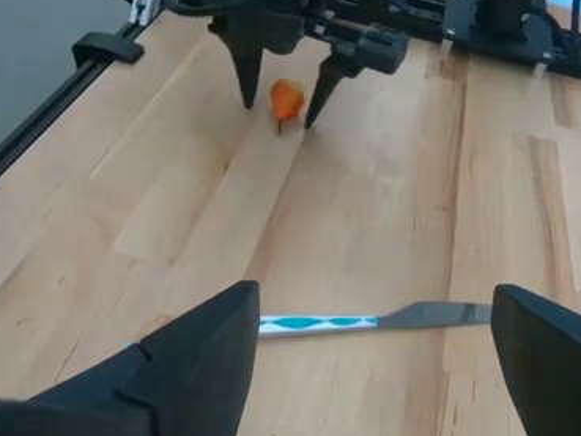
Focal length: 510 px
1. What depth does the camera see the spot at (x=430, y=351) at?
32 centimeters
2. Distance of the spot at (x=221, y=18) relative to the spot at (x=353, y=139)?
15 centimeters
3. Judging by depth only, is the spot at (x=348, y=387) nearer to the viewer than the spot at (x=159, y=232)? (yes/no)
yes
4. The spot at (x=221, y=18) — depth?
41 centimeters
